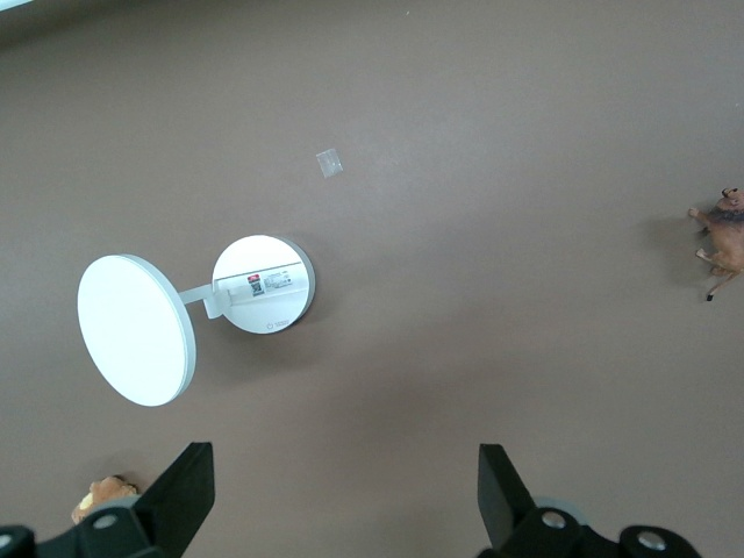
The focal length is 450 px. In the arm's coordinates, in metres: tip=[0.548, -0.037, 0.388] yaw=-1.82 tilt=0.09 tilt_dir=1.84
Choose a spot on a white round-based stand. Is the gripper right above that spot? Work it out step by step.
White round-based stand: pixel (135, 322)
Going straight down, the gripper lands at: (392, 292)
Gap right in the image ≈ -0.178 m
Gap up in the image ≈ 0.017 m, ignoring height (the point only appears below the landing spot because of the viewpoint)
Image right, in the arm's axes = (cos(yaw), sin(yaw)) = (cos(-1.82), sin(-1.82)) = (-0.247, -0.969)
Image up, in the arm's axes = (-sin(yaw), cos(yaw)) = (0.969, -0.247)
Move = gap right × image right + gap up × image up = -0.178 × (-0.247, -0.969) + 0.017 × (0.969, -0.247) = (0.060, 0.168) m
New position = tip + move = (0.548, -0.037) + (0.060, 0.168) = (0.608, 0.131) m
Distance to move = √(0.060² + 0.168²) = 0.178 m
Lined up (within 0.02 m)? 0.178 ≥ 0.02, so no
